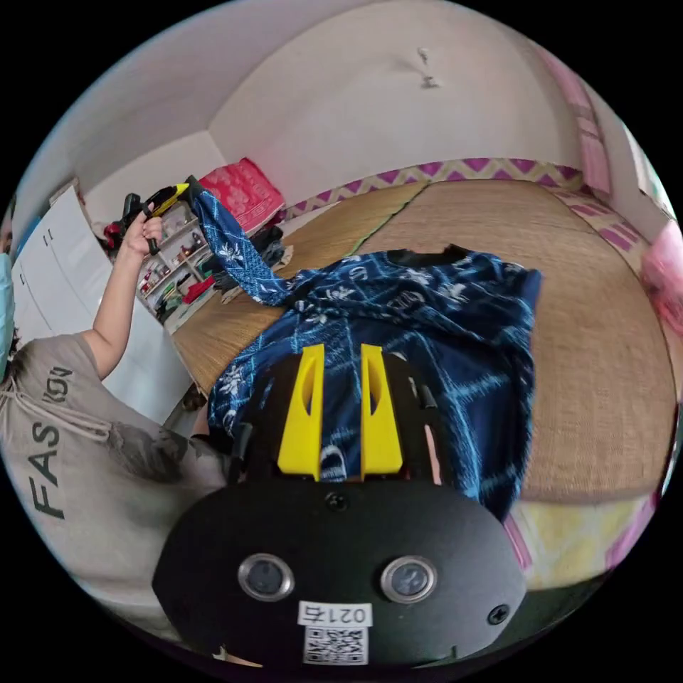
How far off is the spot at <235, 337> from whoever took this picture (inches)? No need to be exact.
Its depth is about 22 inches.
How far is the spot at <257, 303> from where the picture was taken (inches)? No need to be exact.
Depth: 26 inches.
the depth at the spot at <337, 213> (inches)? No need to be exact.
53 inches from the camera.
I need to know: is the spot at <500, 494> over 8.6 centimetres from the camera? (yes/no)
yes
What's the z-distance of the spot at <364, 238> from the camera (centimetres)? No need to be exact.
The camera is 71 centimetres from the spot at <364, 238>.
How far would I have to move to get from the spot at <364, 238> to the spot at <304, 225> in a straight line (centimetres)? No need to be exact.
Around 101 centimetres.
